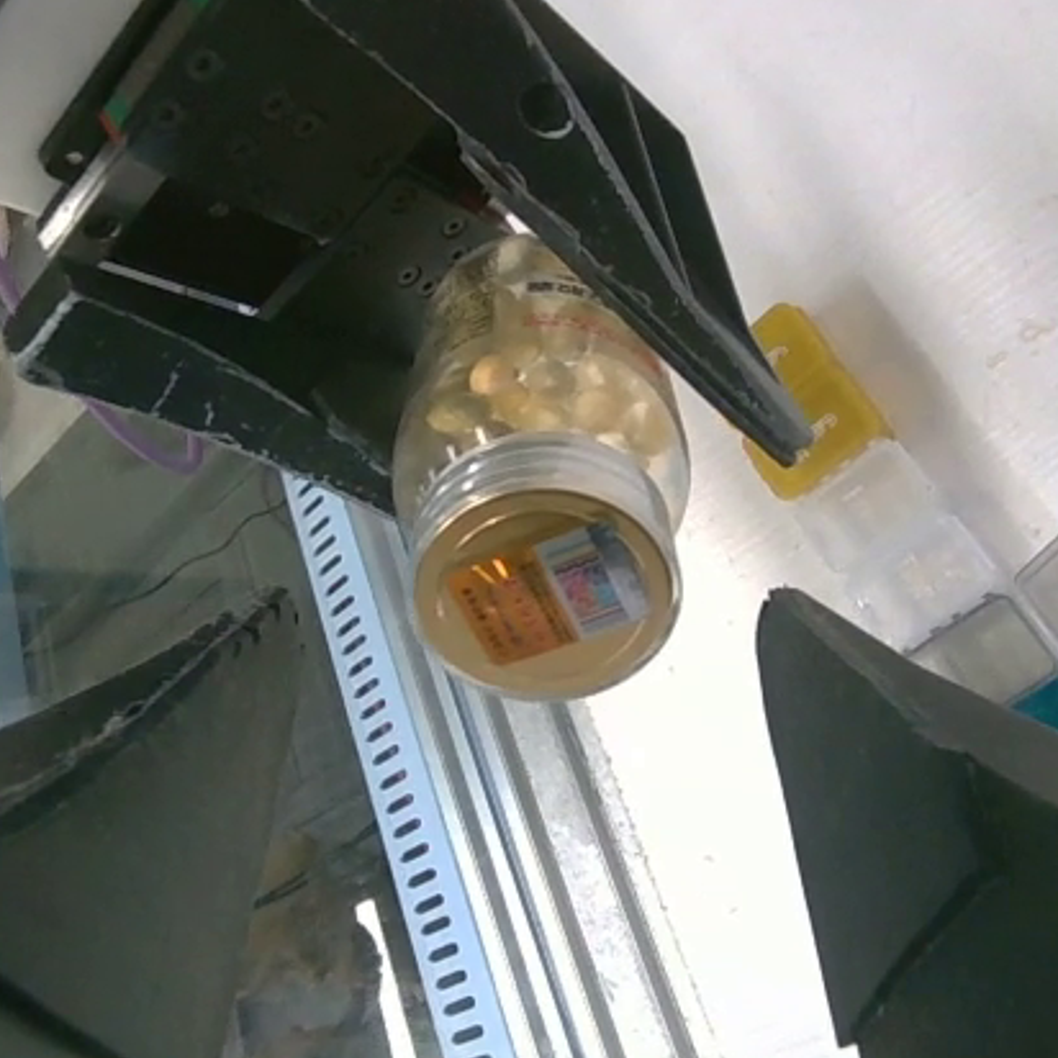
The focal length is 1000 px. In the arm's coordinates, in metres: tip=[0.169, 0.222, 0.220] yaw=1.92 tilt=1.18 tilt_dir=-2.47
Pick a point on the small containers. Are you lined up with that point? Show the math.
Small containers: at (923, 553)
Spot straight below the gripper: (531, 605)
Error right in the image ~ 0.003 m
Error up in the image ~ 0.026 m
Image right, in the arm's axes = (cos(yaw), sin(yaw)) = (cos(1.92), sin(1.92)) = (-0.342, 0.940)
Image up, in the arm's axes = (-sin(yaw), cos(yaw)) = (-0.940, -0.342)
Move = error right * image right + error up * image up = 0.003 * (-0.342, 0.940) + 0.026 * (-0.940, -0.342) = (-0.025, -0.006) m
Goal = tip + move = (0.169, 0.222) + (-0.025, -0.006) = (0.144, 0.216) m
Distance to move = sqrt((-0.025)**2 + (-0.006)**2) = 0.026 m
Lined up (within 0.02 m)? 0.026 >= 0.02, so no
